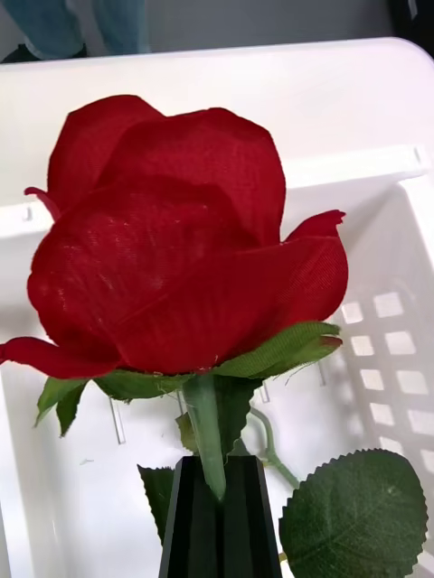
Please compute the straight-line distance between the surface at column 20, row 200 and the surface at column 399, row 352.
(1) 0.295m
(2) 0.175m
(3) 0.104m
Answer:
1
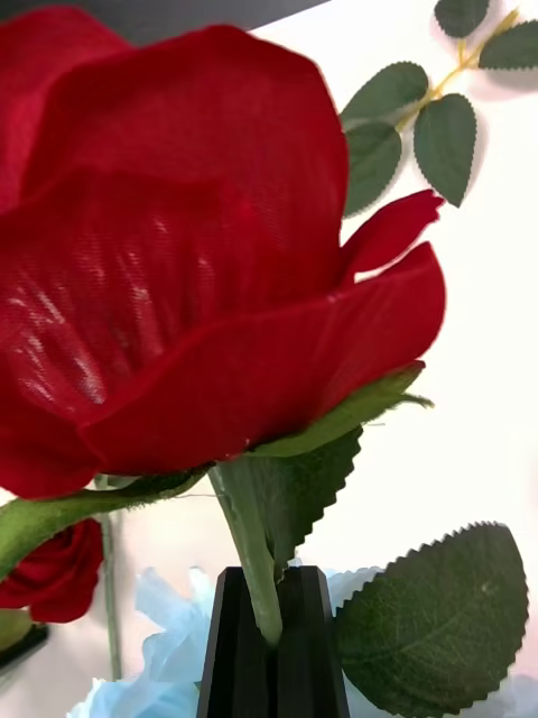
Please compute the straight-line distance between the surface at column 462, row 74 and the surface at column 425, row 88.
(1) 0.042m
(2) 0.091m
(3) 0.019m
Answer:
3
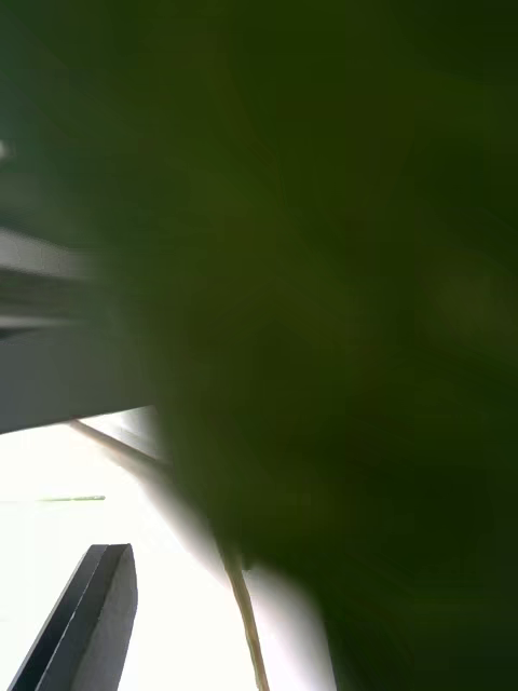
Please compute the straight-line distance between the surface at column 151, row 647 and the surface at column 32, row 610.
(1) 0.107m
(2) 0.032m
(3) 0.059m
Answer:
1
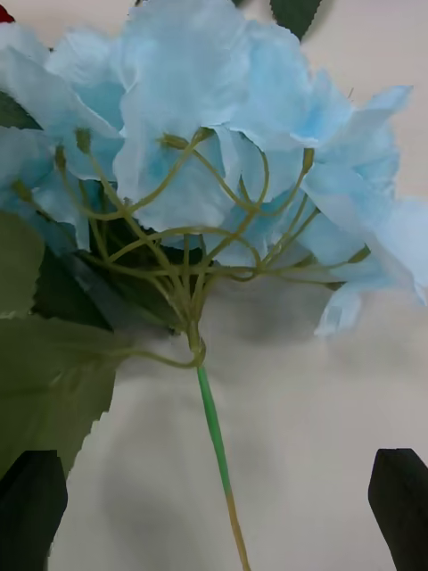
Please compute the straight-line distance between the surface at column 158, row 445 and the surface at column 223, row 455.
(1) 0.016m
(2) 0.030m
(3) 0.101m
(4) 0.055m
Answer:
2
